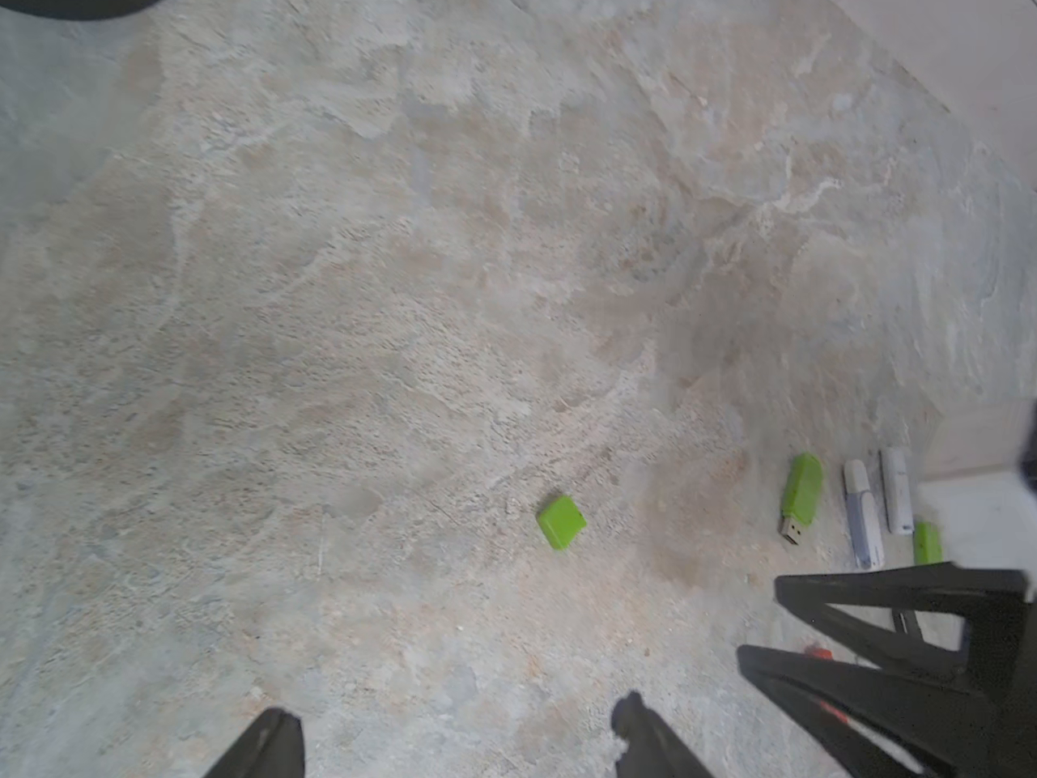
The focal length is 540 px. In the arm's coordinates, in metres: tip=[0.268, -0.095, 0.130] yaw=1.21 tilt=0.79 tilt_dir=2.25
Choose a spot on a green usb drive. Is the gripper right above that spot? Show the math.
Green usb drive: pixel (800, 502)
Spot straight below the gripper: (318, 629)
Error right in the image ≈ 0.274 m
Error up in the image ≈ 0.047 m
Image right, in the arm's axes = (cos(yaw), sin(yaw)) = (cos(1.21), sin(1.21)) = (0.353, 0.936)
Image up, in the arm's axes = (-sin(yaw), cos(yaw)) = (-0.936, 0.353)
Move = error right × image right + error up × image up = 0.274 × (0.353, 0.936) + 0.047 × (-0.936, 0.353) = (0.053, 0.273) m
New position = tip + move = (0.268, -0.095) + (0.053, 0.273) = (0.321, 0.178) m
Length of the move = √(0.053² + 0.273²) = 0.278 m
Lined up (within 0.02 m)? 0.278 ≥ 0.02, so no
